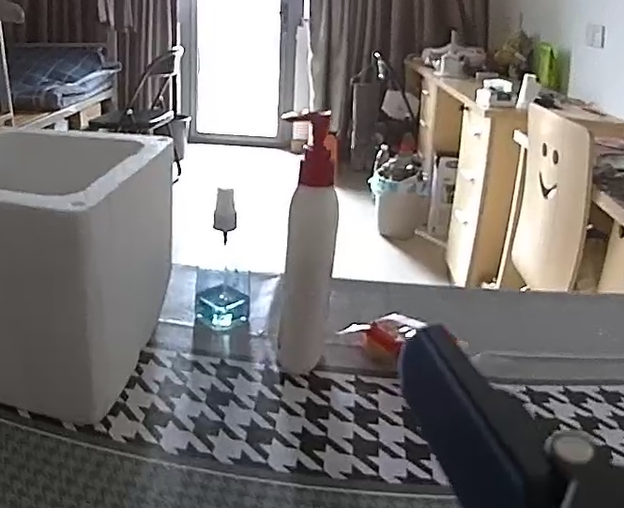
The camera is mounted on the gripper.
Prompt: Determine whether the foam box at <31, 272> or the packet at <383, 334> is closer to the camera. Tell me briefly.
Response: It looks like the foam box is nearer.

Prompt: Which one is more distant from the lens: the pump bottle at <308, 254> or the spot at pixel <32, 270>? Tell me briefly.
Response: It's the pump bottle at <308, 254>.

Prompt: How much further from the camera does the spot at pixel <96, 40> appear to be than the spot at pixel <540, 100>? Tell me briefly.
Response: 164.5 centimetres farther.

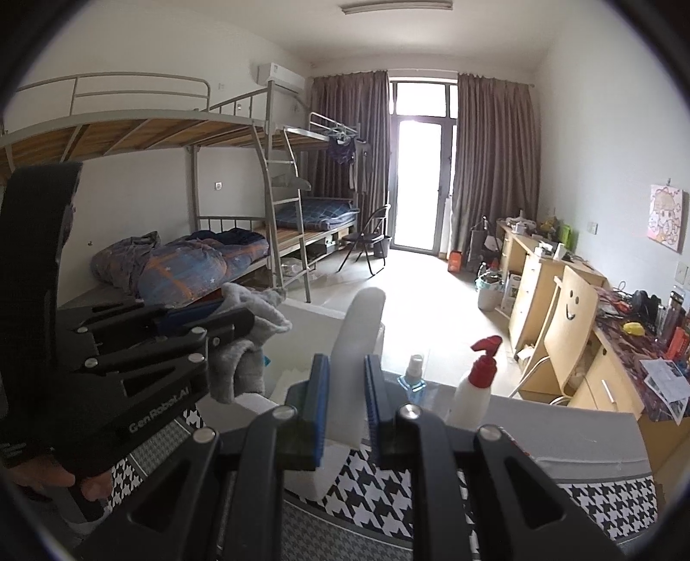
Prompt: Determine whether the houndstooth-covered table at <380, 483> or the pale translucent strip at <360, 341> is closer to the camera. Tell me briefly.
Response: It looks like the pale translucent strip is nearer.

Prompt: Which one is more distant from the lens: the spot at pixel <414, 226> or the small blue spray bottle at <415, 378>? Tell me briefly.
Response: It's the spot at pixel <414, 226>.

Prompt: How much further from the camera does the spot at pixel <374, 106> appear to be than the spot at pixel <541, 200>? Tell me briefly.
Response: 48.9 centimetres farther.

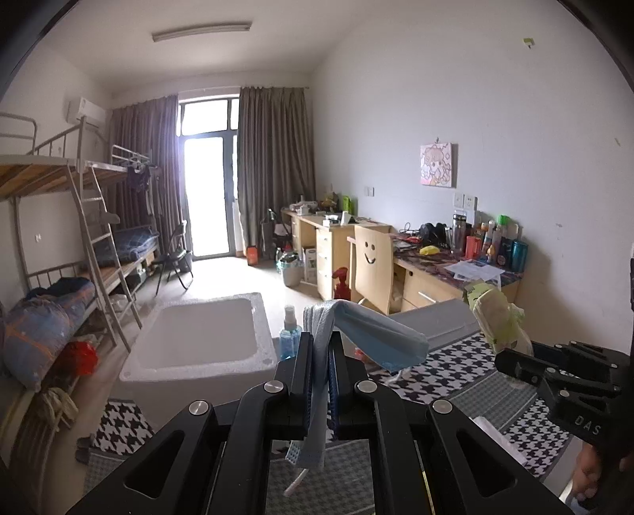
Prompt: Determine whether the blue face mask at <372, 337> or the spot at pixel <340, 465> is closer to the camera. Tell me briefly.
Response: It looks like the blue face mask at <372, 337> is nearer.

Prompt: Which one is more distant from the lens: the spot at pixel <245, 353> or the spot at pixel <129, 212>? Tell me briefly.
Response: It's the spot at pixel <129, 212>.

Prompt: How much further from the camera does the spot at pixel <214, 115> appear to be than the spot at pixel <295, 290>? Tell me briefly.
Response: 39.7 centimetres farther.

